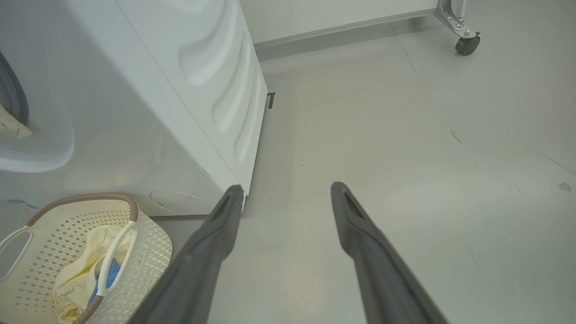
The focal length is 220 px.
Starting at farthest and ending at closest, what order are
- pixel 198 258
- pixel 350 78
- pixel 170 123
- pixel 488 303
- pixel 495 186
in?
pixel 350 78
pixel 495 186
pixel 488 303
pixel 170 123
pixel 198 258

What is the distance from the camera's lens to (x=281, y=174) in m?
0.534

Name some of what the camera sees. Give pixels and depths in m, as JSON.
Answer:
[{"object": "white washing machine", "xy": [148, 113], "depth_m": 0.252}, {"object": "basket", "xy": [152, 252], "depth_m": 0.404}]

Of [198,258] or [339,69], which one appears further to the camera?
[339,69]

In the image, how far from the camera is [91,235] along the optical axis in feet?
1.636

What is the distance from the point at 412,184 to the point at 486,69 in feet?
1.467

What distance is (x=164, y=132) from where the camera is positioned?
0.277m

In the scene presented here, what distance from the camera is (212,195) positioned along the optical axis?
40.4 cm

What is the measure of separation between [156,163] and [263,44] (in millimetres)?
670

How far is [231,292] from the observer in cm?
39.6

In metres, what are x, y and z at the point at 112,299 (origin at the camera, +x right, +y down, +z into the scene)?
(-0.261, 0.204, 0.315)

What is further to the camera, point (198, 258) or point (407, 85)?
point (407, 85)

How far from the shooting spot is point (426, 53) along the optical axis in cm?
69.9

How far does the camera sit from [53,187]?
1.350ft

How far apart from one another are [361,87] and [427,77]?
184 mm

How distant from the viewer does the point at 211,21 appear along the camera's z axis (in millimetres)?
385

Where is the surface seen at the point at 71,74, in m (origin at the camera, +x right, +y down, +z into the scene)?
(-0.218, -0.088, 0.211)

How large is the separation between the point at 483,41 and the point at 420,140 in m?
0.484
